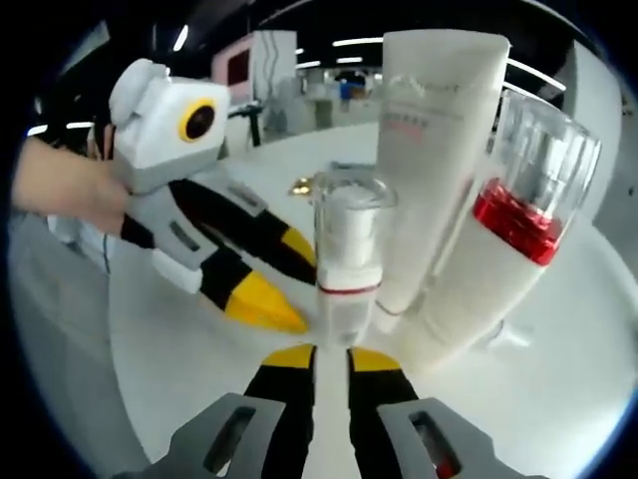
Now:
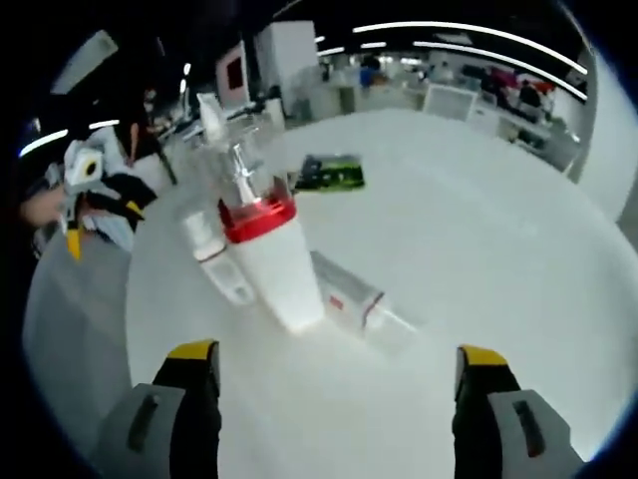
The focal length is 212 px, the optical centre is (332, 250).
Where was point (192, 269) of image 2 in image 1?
hidden
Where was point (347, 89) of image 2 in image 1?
[325, 102]
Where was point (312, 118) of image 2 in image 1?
[287, 131]
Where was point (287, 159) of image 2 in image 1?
[307, 164]
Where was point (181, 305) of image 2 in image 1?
[222, 363]
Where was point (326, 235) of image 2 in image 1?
hidden
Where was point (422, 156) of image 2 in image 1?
hidden
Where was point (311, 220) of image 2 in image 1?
hidden
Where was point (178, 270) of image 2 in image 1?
[197, 305]
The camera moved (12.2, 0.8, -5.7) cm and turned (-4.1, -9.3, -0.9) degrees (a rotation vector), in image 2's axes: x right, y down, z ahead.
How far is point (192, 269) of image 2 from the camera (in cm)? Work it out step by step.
Match in image 1: hidden, so can't triangulate
Estimated depth ≈ 24.5 cm
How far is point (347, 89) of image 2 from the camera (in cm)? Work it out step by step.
Match in image 1: (325, 102)
Lens distortion: too large to triangulate
Estimated depth ≈ 247.8 cm
